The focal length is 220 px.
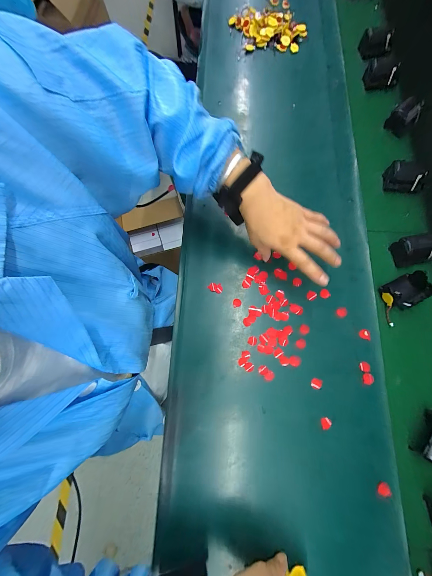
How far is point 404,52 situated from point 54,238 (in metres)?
1.390

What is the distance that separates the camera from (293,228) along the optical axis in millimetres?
321

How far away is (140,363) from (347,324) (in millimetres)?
346

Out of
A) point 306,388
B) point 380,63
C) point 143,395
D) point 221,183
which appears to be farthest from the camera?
point 380,63

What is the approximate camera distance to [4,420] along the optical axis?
0.171 meters

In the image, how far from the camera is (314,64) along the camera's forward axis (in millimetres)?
545

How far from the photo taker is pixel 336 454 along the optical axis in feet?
1.111

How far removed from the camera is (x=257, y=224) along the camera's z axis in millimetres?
316

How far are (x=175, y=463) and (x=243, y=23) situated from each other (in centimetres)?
103.4

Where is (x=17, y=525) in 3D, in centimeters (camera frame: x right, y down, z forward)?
(-19.9, 23.8, 21.6)

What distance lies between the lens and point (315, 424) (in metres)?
0.345

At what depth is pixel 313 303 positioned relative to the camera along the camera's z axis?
39.0 cm

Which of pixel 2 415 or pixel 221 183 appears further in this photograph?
pixel 221 183

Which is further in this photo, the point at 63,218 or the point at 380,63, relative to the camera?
the point at 380,63

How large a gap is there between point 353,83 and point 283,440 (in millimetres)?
803

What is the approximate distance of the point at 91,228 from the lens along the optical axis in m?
0.213

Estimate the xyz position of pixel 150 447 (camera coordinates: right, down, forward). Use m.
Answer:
(-0.314, 0.765, 1.032)

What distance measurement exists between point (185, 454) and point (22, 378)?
0.852 ft

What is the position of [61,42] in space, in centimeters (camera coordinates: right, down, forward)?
(-13.5, -21.4, 18.8)

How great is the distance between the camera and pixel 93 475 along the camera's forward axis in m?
0.960

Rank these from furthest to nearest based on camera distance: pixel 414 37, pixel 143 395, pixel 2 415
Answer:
pixel 414 37
pixel 143 395
pixel 2 415

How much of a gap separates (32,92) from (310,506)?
0.579 m

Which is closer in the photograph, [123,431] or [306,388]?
[306,388]
